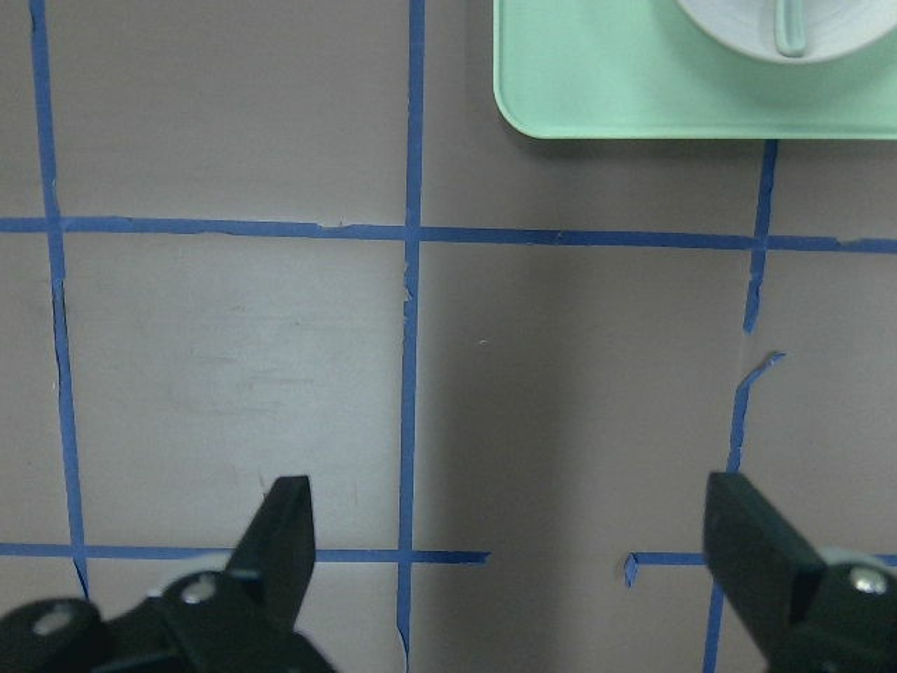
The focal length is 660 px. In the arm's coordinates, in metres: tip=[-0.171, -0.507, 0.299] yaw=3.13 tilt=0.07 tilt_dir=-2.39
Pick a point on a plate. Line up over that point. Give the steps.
Plate: at (843, 27)
Going straight down, the gripper lands at: (464, 322)
Offset right in the picture ≈ 0.242 m
Offset up in the picture ≈ 0.185 m
Picture right, in the arm's axes = (cos(yaw), sin(yaw)) = (cos(3.13), sin(3.13)) = (-1.000, 0.012)
Picture up, in the arm's axes = (-sin(yaw), cos(yaw)) = (-0.012, -1.000)
Move = offset right · picture right + offset up · picture up = 0.242 · (-1.000, 0.012) + 0.185 · (-0.012, -1.000) = (-0.244, -0.182) m
Target = tip + move = (-0.171, -0.507) + (-0.244, -0.182) = (-0.415, -0.689) m
Distance to move = √((-0.244)² + (-0.182)²) = 0.304 m
Lined up before the move (within 0.02 m)? 0.304 ≥ 0.02, so no
